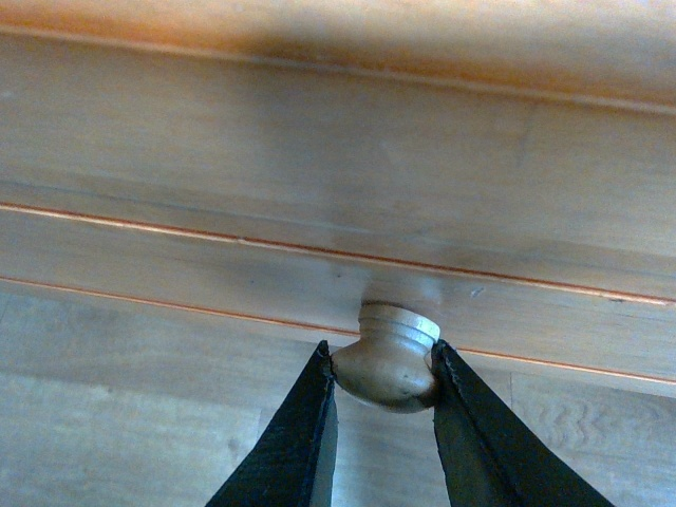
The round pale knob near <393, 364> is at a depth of 84 mm.
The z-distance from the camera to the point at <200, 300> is 115 mm.
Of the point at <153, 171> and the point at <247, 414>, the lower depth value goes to the point at <153, 171>.
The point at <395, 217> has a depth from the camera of 57 mm.
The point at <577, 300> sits 71 mm from the camera.
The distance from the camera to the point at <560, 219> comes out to 50 mm.
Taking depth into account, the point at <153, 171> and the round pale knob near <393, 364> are 56 mm apart.
